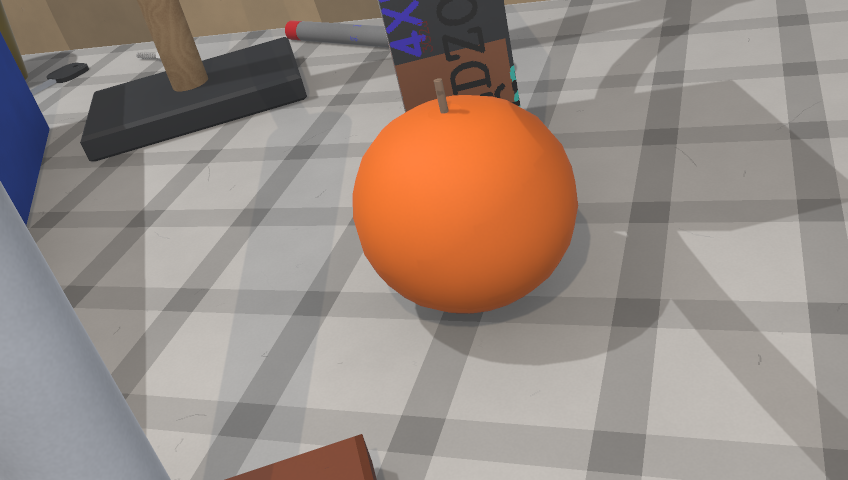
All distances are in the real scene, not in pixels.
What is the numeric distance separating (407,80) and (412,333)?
0.085 meters

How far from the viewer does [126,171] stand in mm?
419

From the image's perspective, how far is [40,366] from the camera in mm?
125

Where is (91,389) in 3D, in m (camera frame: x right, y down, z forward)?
(-0.054, 0.024, 0.134)

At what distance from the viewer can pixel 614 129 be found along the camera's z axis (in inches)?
13.78

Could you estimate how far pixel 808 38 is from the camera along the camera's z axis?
1.253 ft

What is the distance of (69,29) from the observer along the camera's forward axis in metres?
0.957

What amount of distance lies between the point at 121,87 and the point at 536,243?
0.332m

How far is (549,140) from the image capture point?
0.245 meters

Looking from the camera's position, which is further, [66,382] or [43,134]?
[43,134]

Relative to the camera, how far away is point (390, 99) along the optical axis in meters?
0.424

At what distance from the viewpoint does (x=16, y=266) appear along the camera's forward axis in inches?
4.74

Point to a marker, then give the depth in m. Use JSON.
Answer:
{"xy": [337, 33], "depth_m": 0.499}

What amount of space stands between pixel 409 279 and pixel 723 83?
0.649 feet

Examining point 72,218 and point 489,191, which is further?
point 72,218

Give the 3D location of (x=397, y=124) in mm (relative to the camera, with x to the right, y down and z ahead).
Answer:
(-8, -35, 250)

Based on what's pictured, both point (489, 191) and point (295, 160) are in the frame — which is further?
point (295, 160)

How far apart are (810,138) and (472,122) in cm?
15.1
